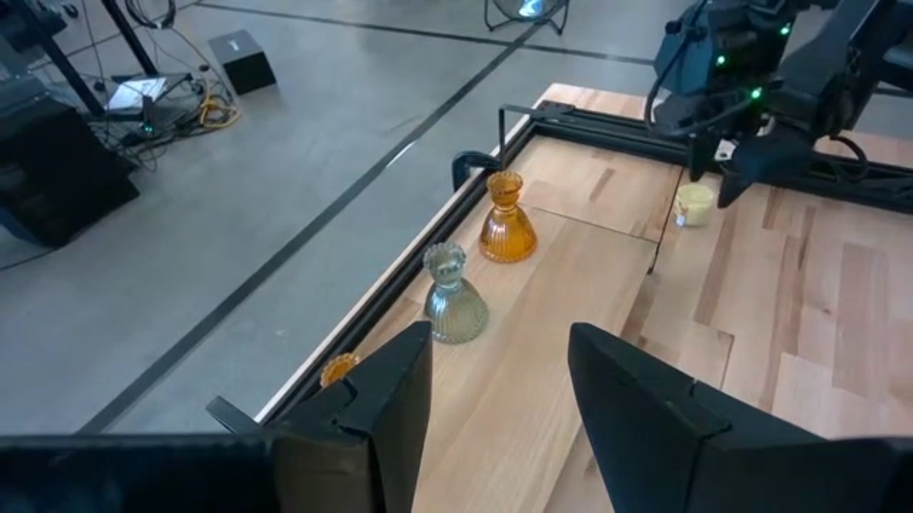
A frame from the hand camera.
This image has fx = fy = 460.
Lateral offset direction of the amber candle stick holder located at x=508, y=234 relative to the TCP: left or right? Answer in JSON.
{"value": "right"}

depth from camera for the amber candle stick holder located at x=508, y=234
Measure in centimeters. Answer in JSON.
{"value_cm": 52.6}

